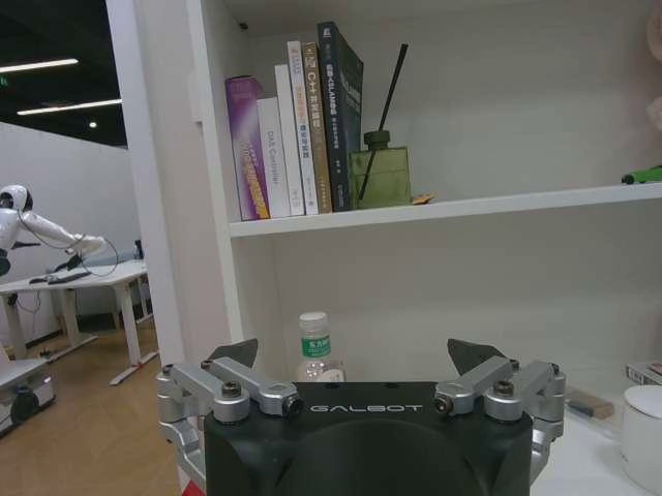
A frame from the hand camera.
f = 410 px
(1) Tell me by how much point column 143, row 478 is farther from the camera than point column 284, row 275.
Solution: 0.99 metres.
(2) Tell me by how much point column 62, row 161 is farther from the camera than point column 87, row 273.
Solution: 1.35 metres.
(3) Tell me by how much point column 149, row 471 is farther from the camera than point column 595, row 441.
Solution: 1.27 metres.
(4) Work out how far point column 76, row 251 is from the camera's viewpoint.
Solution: 2.79 metres.
